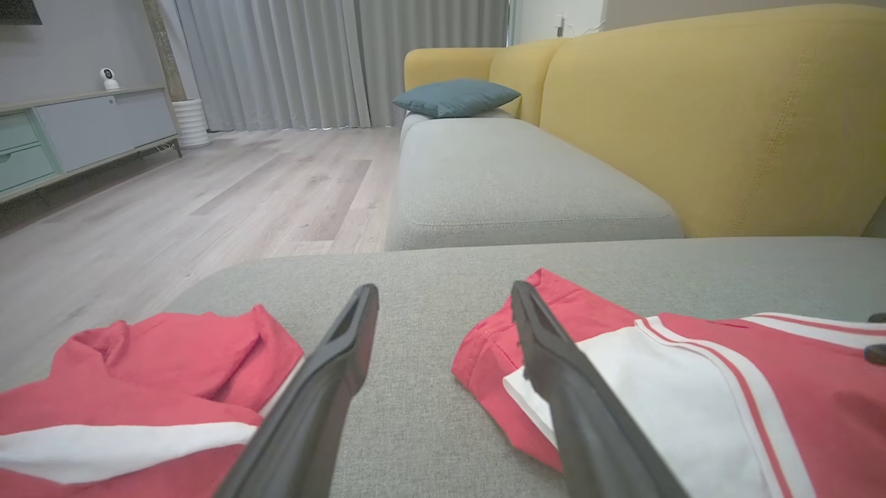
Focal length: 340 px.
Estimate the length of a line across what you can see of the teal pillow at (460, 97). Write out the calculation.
Actual span ~ 65.0 cm
Opposite edges: (393, 100), (519, 96)
Apparent span = sqrt((519 - 393)**2 + (100 - 96)**2) = 126 px
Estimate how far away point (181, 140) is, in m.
2.68
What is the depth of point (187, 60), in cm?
307.0
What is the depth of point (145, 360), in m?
0.24
